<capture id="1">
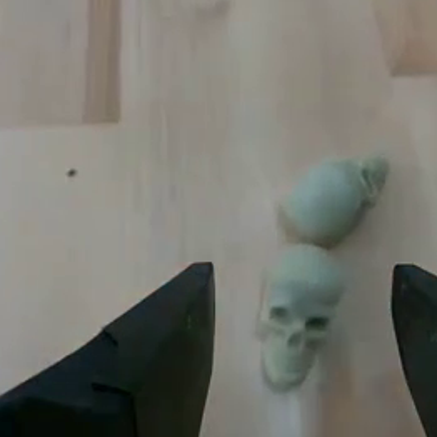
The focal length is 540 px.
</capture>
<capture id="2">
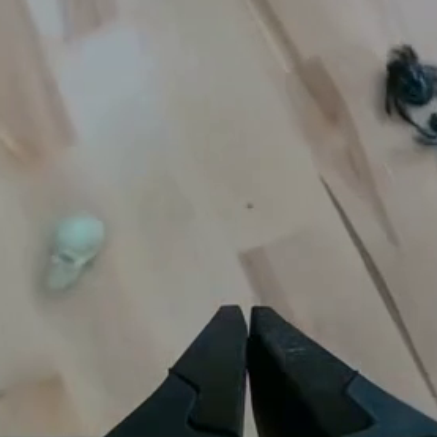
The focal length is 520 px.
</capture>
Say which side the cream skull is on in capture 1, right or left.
right

